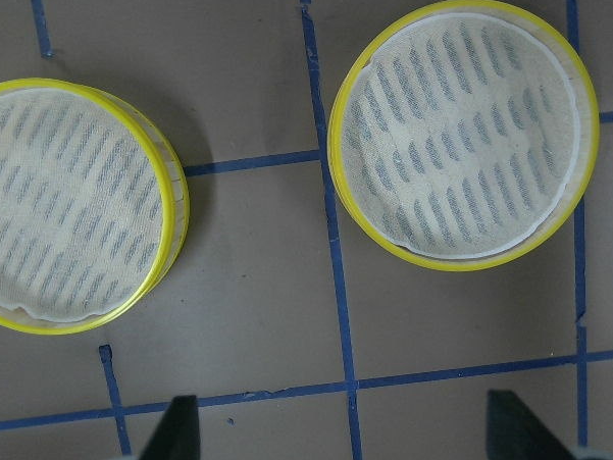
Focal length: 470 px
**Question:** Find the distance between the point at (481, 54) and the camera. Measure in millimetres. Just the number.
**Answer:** 410

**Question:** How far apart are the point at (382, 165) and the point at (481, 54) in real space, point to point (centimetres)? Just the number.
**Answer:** 13

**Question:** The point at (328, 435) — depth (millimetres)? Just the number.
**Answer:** 499

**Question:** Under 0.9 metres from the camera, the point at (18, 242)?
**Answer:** Yes.

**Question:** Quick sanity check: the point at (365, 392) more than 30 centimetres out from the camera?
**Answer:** Yes.

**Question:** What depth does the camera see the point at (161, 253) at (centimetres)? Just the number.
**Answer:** 40

